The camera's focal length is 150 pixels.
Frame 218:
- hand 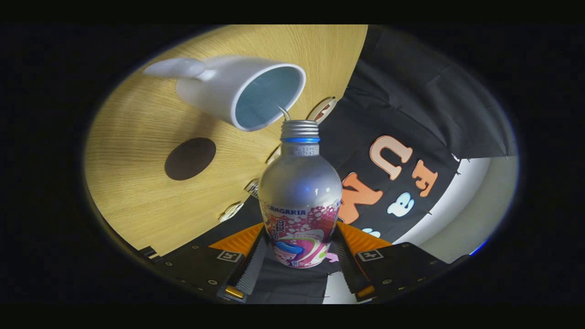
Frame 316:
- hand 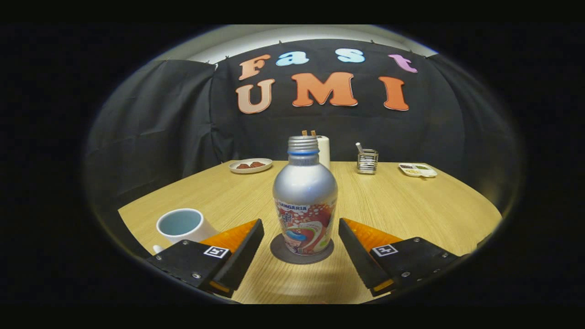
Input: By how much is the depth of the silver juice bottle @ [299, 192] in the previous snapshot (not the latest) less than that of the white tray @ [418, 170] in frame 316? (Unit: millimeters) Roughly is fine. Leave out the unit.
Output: 395
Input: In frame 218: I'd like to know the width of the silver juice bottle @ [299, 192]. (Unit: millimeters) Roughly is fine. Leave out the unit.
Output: 59
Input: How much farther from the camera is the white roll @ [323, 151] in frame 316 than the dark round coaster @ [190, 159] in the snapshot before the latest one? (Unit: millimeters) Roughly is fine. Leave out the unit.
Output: 334
